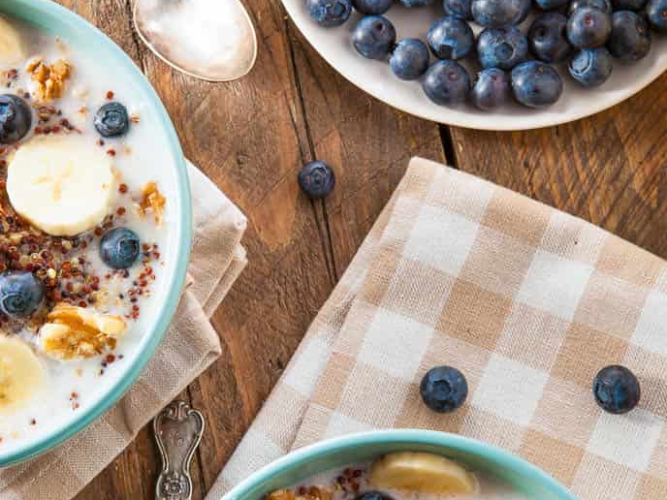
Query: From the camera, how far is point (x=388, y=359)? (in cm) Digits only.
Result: 61.5
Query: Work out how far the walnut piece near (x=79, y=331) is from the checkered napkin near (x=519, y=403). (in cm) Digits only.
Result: 14.1
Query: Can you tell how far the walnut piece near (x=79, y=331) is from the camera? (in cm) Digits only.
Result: 57.3
